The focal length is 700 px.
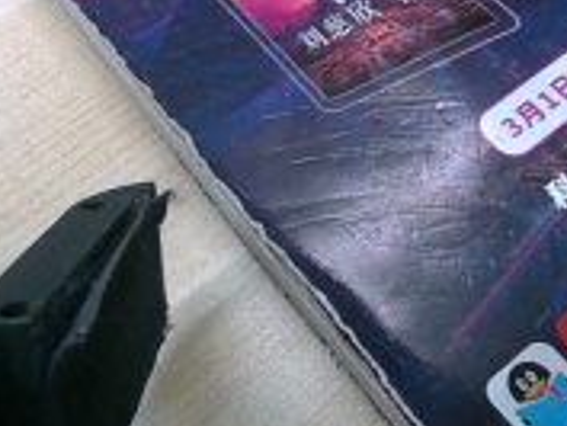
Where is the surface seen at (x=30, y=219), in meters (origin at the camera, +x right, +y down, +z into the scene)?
(-0.043, 0.001, 0.125)

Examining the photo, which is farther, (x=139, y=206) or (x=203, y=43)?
(x=203, y=43)

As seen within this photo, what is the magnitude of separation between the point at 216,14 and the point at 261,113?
25mm

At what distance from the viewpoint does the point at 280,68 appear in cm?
12.4

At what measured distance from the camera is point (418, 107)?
0.389ft

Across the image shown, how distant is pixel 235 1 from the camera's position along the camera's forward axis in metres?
0.132

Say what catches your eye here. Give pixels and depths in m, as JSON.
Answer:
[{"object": "magazine", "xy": [565, 94], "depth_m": 0.117}]

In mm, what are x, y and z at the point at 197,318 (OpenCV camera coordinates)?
(-13, 17, 114)

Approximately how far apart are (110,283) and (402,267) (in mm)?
46

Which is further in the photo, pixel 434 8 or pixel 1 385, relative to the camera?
pixel 434 8

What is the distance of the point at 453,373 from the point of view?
9.8 centimetres

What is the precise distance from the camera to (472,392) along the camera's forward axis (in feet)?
0.315

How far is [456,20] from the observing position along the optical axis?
0.126 meters

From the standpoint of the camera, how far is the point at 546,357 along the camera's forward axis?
0.097 metres

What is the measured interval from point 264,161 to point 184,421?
4.2 cm

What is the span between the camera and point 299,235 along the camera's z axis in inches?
4.30

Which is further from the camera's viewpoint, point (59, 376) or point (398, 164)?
point (398, 164)

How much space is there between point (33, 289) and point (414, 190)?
6.2cm
